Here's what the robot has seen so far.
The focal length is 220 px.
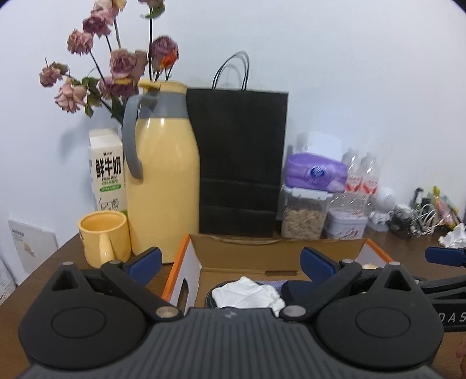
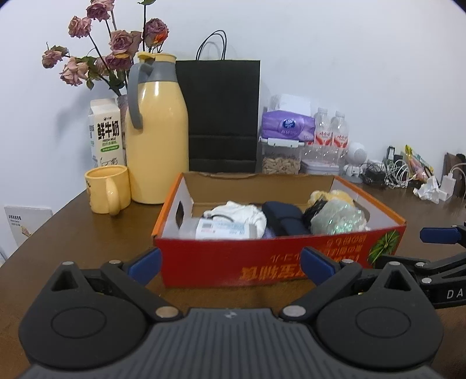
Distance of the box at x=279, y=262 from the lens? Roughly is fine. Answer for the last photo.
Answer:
around 22 centimetres
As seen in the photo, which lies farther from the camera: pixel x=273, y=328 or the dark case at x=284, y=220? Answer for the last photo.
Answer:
the dark case at x=284, y=220
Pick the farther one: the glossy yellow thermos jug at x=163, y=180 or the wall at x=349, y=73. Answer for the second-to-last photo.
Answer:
the wall
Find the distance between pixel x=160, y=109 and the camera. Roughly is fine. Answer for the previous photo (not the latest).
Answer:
around 32 centimetres
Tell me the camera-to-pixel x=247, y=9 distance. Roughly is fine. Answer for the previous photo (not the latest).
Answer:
around 44 centimetres
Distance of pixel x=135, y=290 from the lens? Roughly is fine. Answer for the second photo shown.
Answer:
around 7 centimetres
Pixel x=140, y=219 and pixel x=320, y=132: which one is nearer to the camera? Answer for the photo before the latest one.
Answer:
pixel x=140, y=219
